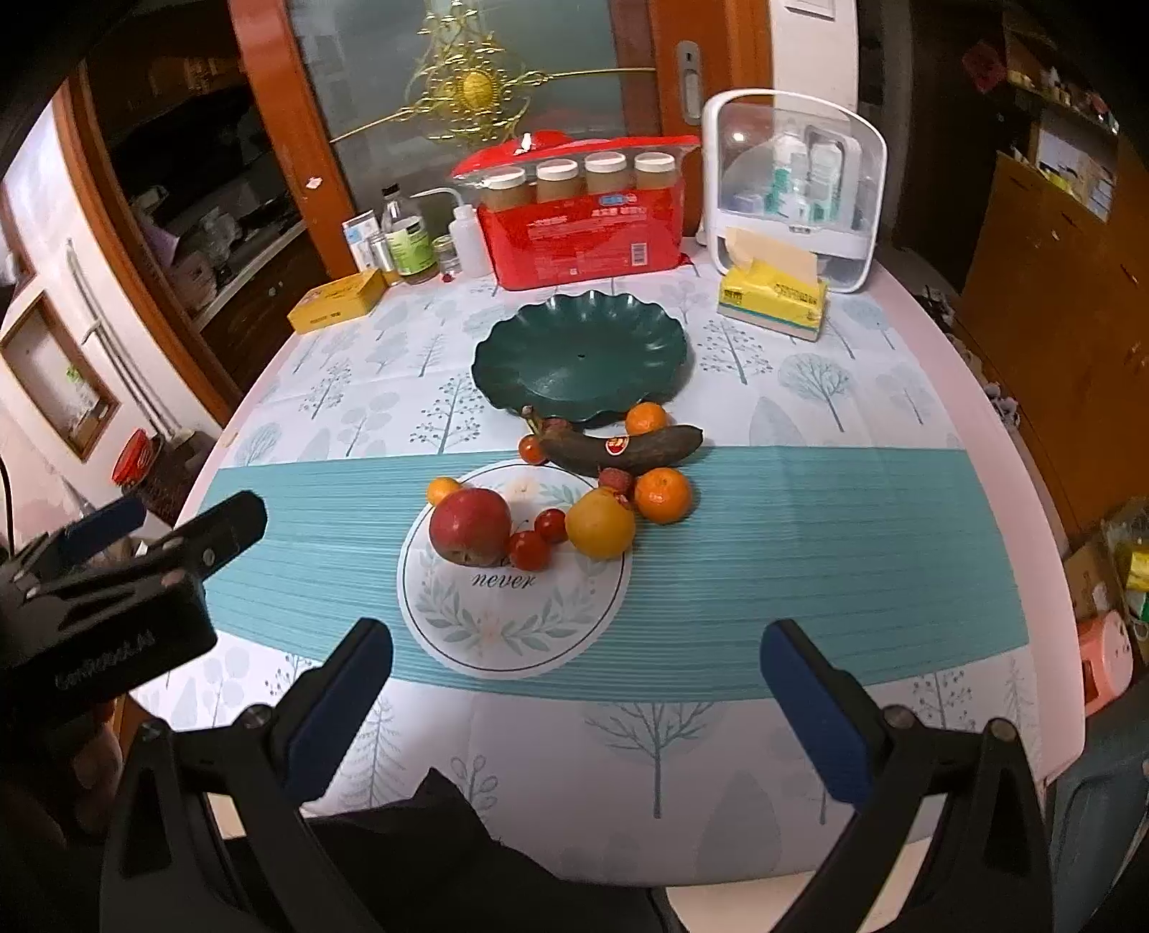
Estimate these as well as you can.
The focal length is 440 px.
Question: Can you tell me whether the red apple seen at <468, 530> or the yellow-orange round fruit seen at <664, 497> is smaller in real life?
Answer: the yellow-orange round fruit

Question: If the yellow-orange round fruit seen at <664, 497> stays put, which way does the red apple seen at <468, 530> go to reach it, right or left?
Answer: right

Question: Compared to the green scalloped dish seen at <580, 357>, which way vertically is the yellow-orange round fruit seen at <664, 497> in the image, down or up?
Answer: down

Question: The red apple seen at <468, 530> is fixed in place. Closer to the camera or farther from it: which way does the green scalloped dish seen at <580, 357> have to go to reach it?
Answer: closer

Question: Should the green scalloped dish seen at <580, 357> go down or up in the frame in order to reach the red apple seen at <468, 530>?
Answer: down

